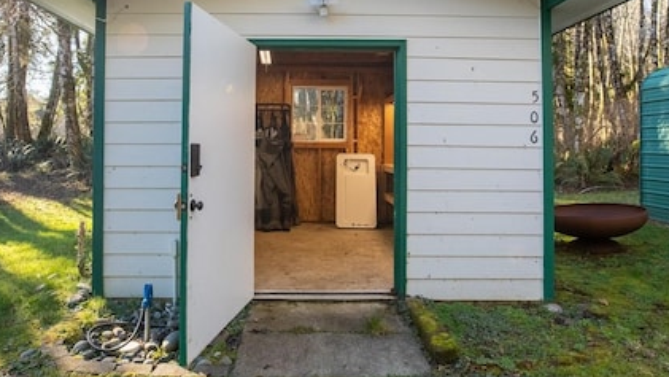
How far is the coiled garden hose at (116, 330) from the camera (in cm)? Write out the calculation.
Endpoints: (85, 337), (147, 316)
Actual size ≈ 40.9 cm
Size in pixels = √((147 − 85)² + (337 − 316)²) = 65 px
Focal length ≈ 490 px
Distance from the camera = focal length × actual size ÷ size in pixels = 490 × 40.9 ÷ 65 = 308.3 cm
